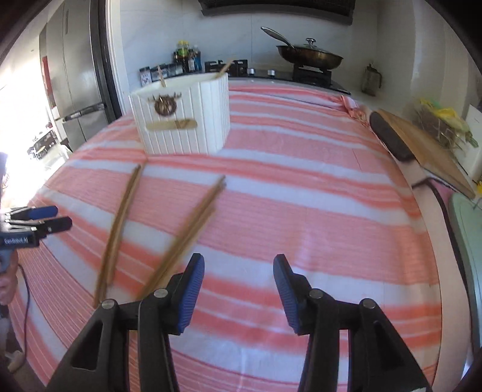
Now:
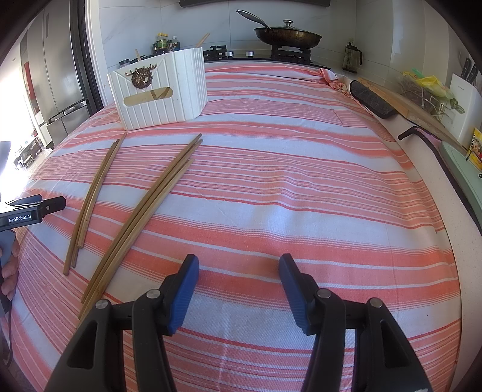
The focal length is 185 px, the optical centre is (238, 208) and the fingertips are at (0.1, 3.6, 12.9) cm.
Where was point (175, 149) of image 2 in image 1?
[199, 190]
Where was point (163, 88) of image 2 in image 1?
[187, 119]
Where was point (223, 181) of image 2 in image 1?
[246, 235]
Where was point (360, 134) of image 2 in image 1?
[376, 181]
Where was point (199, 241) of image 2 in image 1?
[225, 295]
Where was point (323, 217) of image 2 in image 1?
[332, 278]
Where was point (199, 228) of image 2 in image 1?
[225, 283]
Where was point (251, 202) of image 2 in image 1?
[270, 261]
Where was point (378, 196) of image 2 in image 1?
[383, 254]
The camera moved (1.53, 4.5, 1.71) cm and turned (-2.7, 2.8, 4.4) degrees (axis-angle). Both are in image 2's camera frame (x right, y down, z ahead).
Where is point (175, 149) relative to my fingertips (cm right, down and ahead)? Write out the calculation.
Match in image 1: (199, 190)
Lens distortion: too large to triangulate
Depth by eye ≈ 21.5 cm
Right of the camera ≈ -7.9 cm
Down from the camera ≈ -7.4 cm
Offset = (right, down, depth) - fingertips = (-7.9, -7.4, 21.5) - (0.1, 3.6, 12.9) = (-8.0, -11.0, 8.6) cm
Between the fingers? no
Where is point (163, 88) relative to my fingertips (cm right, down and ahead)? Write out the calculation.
Match in image 1: (187, 119)
Lens distortion: too large to triangulate
Depth by eye ≈ 22.4 cm
Right of the camera ≈ -11.5 cm
Down from the camera ≈ -18.5 cm
Offset = (right, down, depth) - fingertips = (-11.5, -18.5, 22.4) - (0.1, 3.6, 12.9) = (-11.6, -22.1, 9.5) cm
Between the fingers? no
